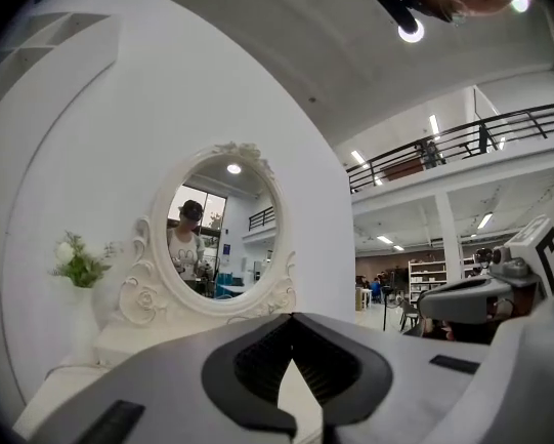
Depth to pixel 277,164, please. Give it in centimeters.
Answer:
80.0 cm
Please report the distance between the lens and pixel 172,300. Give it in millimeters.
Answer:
398 mm
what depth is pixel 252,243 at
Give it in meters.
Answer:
0.672 m
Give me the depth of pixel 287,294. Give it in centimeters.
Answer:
64.3 cm
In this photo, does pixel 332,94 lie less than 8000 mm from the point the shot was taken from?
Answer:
yes
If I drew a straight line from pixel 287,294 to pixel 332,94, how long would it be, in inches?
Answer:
193.4 in
